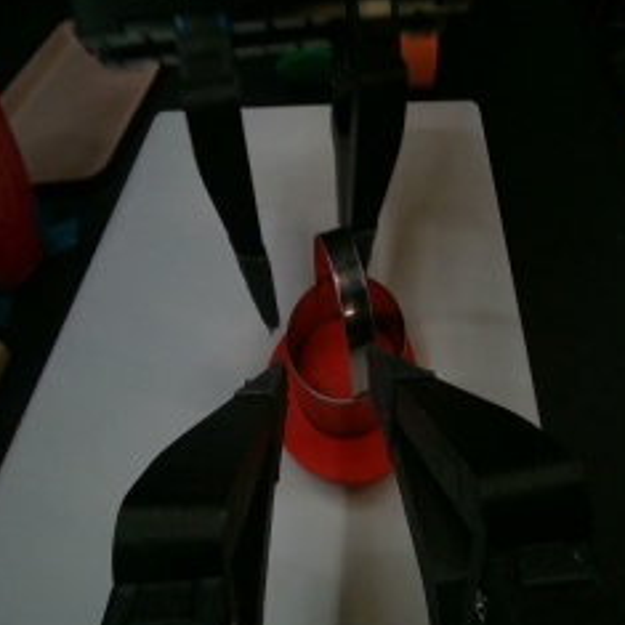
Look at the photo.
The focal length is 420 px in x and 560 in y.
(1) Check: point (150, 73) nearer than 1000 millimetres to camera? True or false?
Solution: true
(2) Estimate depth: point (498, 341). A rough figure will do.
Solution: around 225 millimetres
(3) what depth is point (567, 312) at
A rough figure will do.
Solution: around 228 millimetres
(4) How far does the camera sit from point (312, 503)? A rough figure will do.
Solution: around 192 millimetres
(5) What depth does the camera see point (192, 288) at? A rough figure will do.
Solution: around 267 millimetres
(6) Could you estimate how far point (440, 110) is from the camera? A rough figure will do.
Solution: around 327 millimetres
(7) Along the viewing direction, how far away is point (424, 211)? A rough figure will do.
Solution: around 278 millimetres
